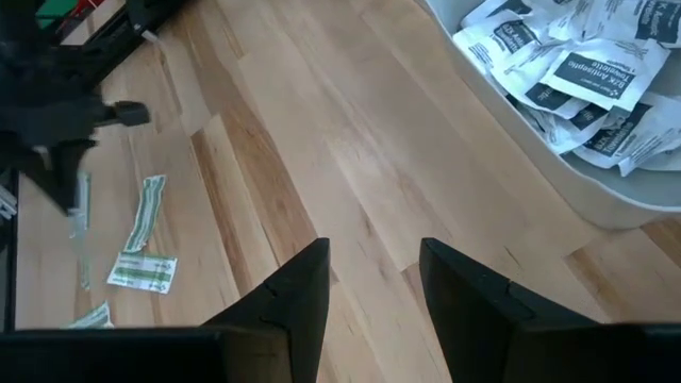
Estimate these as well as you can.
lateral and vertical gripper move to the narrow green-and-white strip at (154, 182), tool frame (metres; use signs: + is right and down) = -0.227, 0.071
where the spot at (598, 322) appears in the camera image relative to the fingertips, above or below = below
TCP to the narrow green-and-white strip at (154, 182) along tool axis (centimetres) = 26.8
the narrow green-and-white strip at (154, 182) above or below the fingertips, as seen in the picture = above
